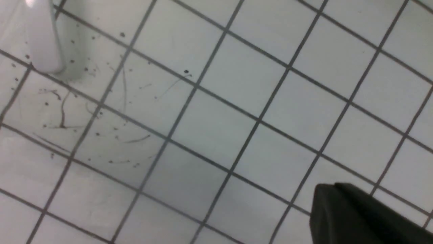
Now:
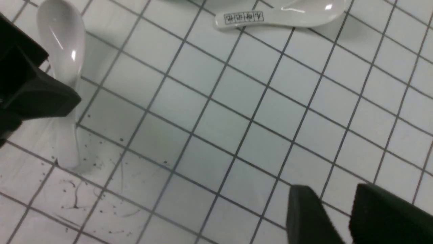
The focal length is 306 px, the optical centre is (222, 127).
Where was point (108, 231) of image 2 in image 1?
[108, 161]
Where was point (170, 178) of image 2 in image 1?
[192, 94]
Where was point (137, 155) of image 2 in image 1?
[146, 59]
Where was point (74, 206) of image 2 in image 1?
[61, 126]
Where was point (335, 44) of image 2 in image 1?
out of view
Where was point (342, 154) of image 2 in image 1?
out of view
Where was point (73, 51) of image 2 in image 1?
out of view
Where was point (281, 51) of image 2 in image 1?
out of view
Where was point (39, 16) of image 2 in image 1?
out of view
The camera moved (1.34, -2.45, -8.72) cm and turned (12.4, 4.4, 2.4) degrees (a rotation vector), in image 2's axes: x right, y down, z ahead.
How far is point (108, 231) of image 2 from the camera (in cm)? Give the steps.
Same point in image 1: (108, 161)
Lens distortion: small
Without the rotation = (108, 161) rotated by (-12.4, -4.4, -2.4) degrees = (77, 239)
Disparity in x = 77 - 108 = -31 px
Pixels from centre = 77 - 222 = -145 px
Depth = (focal length * move right - pixels from centre * move ahead) / disparity = (306 * 1.34 - (-145) * (-8.72)) / (-31) = (410.04 - 1264.4) / (-31) = -854.36 / (-31) = 27.6 cm
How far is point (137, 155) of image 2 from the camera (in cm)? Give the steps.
Same point in image 1: (146, 59)
Lens distortion: small
Without the rotation = (146, 59) rotated by (-12.4, -4.4, -2.4) degrees = (121, 129)
Disparity in y = 129 - 155 = -26 px
Pixels from centre = 129 - 127 = 2 px
Depth = (focal length * move down - pixels from centre * move ahead) / disparity = (306 * (-2.45) - 2 * (-8.72)) / (-26) = (-749.7 - (-17.44)) / (-26) = -732.26 / (-26) = 28.2 cm
